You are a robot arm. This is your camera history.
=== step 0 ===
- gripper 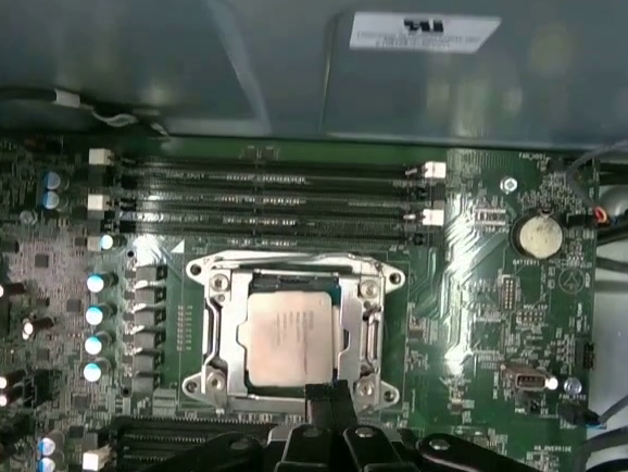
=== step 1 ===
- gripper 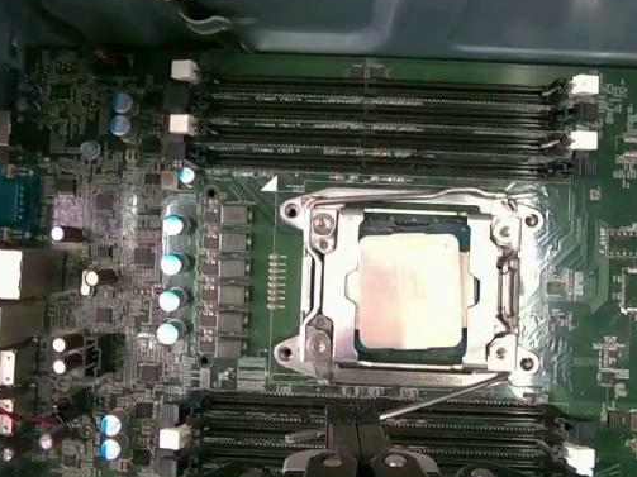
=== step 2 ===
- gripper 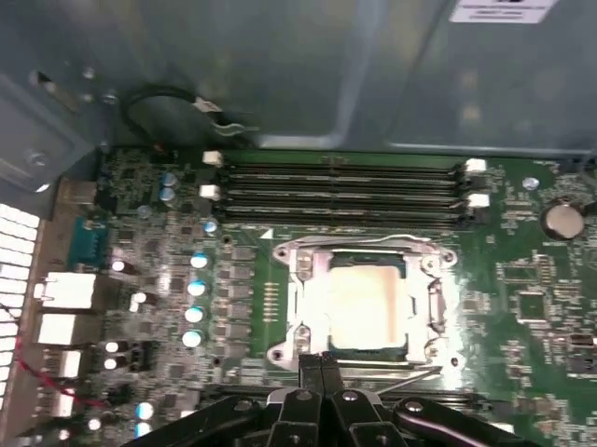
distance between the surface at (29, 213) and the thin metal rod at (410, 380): 205 mm.
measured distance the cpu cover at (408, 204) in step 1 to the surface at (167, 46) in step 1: 114 mm.
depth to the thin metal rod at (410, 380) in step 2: 192 mm.
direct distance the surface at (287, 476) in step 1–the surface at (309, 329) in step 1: 86 mm.
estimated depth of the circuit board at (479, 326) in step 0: 207 mm.
